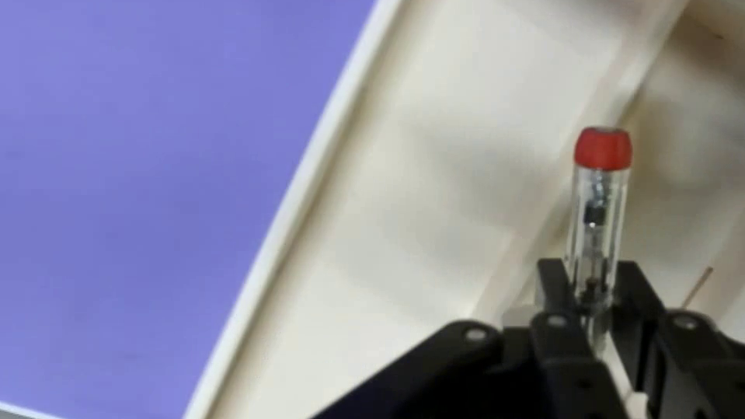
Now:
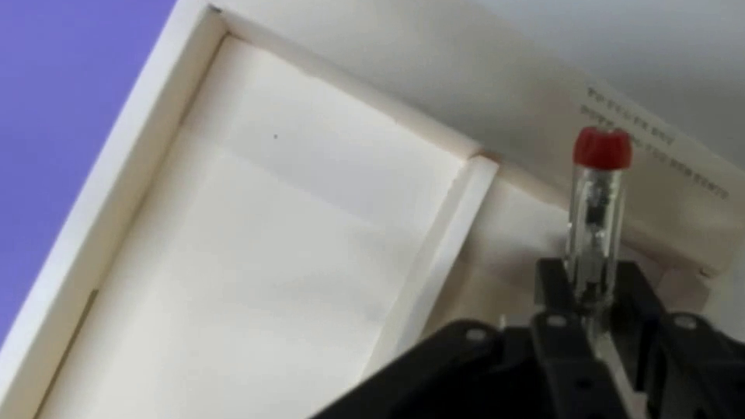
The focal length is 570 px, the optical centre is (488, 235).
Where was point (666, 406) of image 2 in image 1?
on the gripper
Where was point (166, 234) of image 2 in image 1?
[415, 49]
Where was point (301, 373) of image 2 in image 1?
[505, 170]
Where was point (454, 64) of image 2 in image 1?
out of view
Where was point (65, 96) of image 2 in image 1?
out of view
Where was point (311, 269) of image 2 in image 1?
[519, 85]
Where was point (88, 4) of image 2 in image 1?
out of view
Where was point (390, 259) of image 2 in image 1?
[580, 80]
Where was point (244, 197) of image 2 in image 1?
[473, 21]
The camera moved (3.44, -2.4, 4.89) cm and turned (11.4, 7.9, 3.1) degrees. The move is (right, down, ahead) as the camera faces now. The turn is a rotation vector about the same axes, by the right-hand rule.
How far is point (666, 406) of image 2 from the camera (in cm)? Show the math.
Same point in image 1: it moves with the camera, so can't triangulate
Depth ≈ 12.2 cm
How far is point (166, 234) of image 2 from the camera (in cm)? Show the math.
Same point in image 1: (415, 49)
Lens distortion: small
Without the rotation = (415, 49) rotated by (-11.4, -7.9, -3.1) degrees = (331, 171)
Shift in x = 331 − 166 = 165 px
Pixels from centre = 331 − 488 = -157 px
Depth = (focal length × move right − pixels from centre × move ahead) ÷ shift = (570 × 3.44 − (-157) × 4.89) ÷ 165 = (1960.8 − (-767.73)) ÷ 165 = 2728.53 ÷ 165 = 16.5 cm
